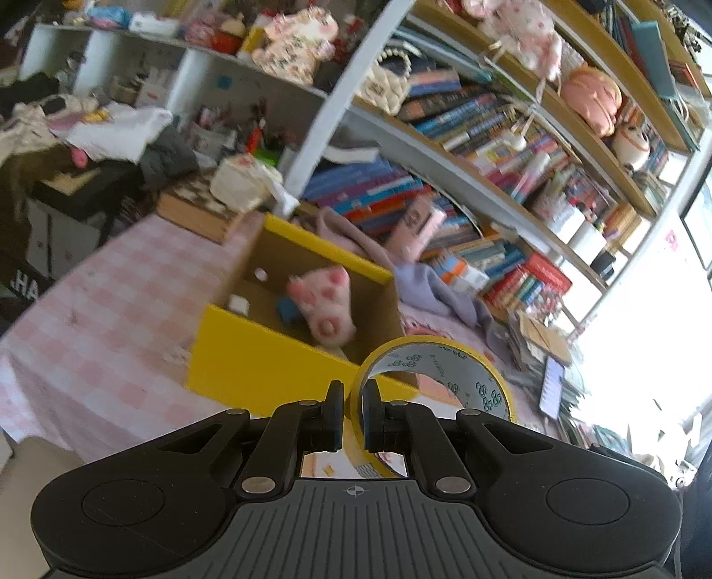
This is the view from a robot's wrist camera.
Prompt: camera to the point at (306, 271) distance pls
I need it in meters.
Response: Roughly 0.490 meters from the viewpoint.

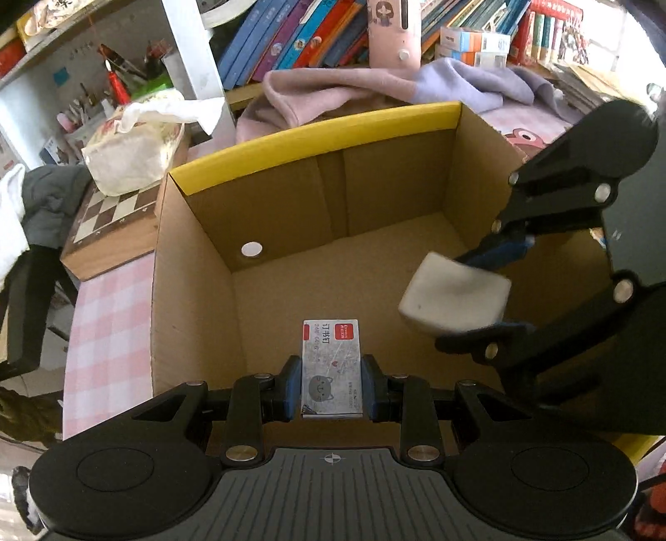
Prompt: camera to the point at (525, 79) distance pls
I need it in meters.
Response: Roughly 0.390 meters from the viewpoint.

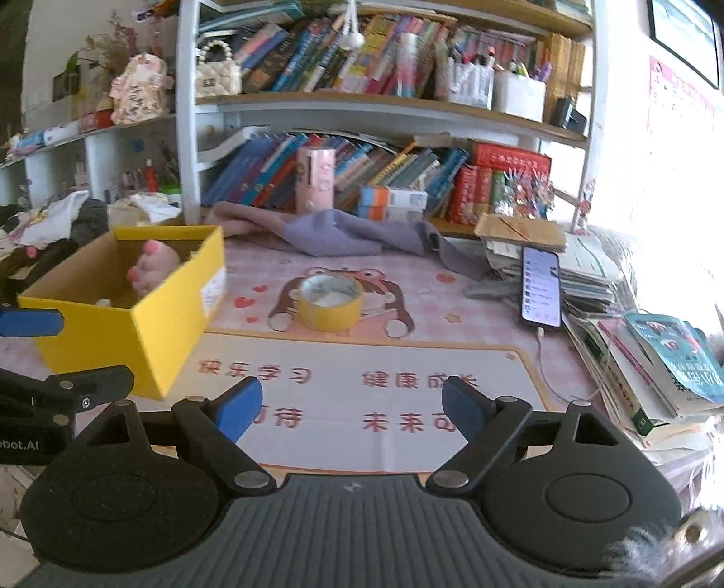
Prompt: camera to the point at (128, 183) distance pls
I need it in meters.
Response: Roughly 0.843 meters from the viewpoint.

